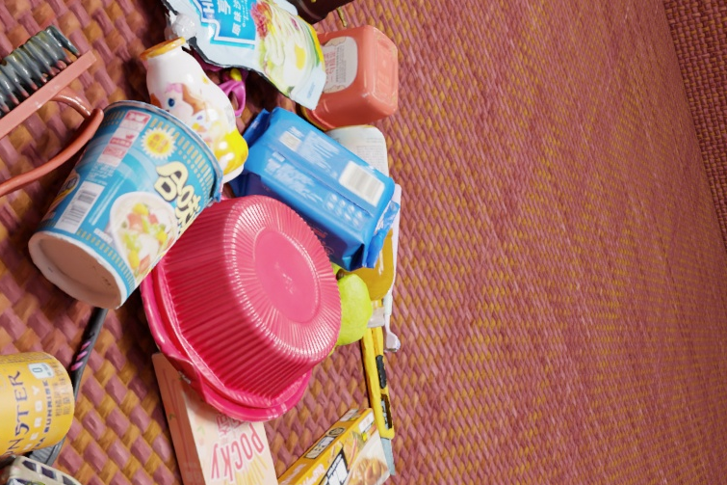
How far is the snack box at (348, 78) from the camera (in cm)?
84.6
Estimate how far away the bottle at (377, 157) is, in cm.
84.0
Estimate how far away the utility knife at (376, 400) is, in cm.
90.1
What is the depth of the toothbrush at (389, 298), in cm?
94.6
